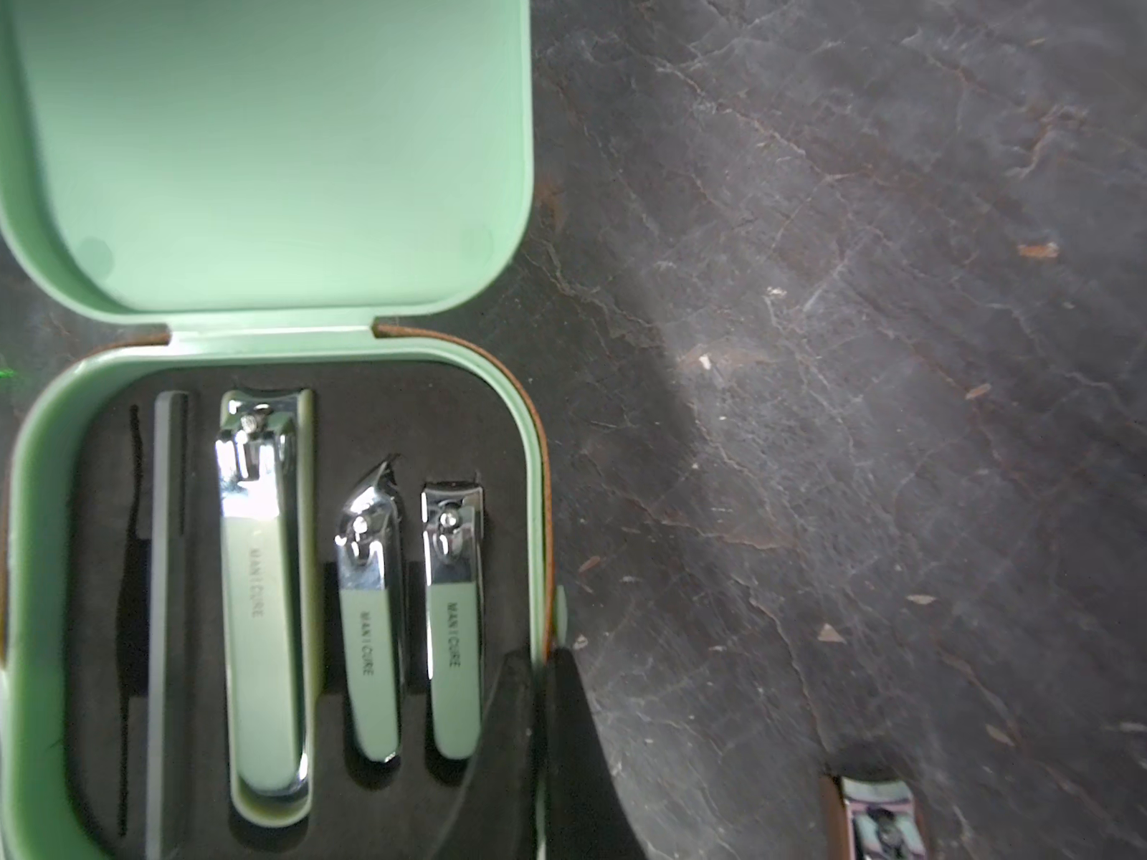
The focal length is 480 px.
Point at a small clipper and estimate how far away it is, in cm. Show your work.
Position in the image: (454, 503)
Opposite edges: (426, 623), (481, 621)
Span in the image = √((481 - 426)² + (623 - 621)²) = 55 px
Real span ≈ 1.1 cm
Depth = focal length · real span / span in the image = 480 · 1.1 / 55 = 9.6 cm
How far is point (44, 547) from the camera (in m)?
0.097
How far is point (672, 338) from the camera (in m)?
0.148
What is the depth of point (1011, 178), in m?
0.135
